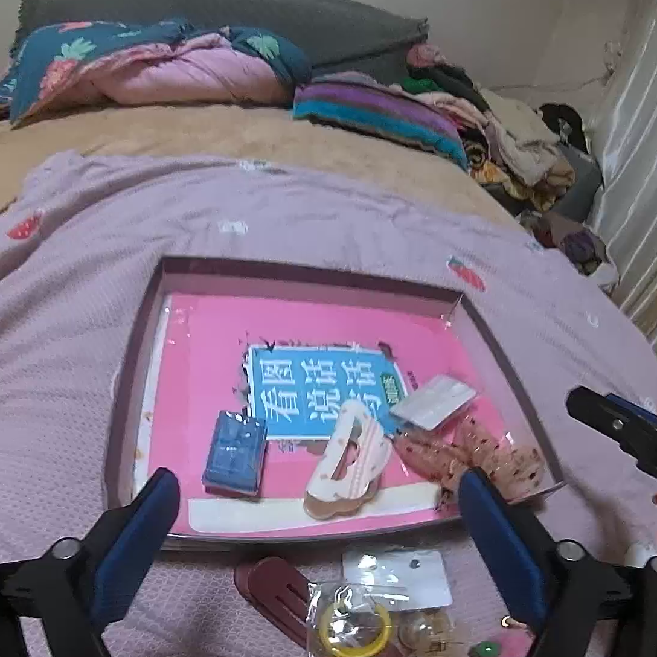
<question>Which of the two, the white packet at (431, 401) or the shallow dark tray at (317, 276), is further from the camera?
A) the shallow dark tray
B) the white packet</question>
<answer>A</answer>
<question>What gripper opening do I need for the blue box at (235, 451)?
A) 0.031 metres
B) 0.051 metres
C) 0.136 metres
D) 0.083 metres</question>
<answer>A</answer>
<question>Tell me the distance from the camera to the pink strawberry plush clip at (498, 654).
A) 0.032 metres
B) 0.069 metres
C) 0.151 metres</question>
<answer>C</answer>
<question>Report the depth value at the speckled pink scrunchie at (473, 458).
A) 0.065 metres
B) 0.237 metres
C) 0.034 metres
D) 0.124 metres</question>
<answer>B</answer>
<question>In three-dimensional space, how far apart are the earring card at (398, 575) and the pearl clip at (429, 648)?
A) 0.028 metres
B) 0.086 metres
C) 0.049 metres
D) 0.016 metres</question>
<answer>C</answer>
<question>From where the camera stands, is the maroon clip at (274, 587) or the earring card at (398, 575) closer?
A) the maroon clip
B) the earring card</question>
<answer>A</answer>
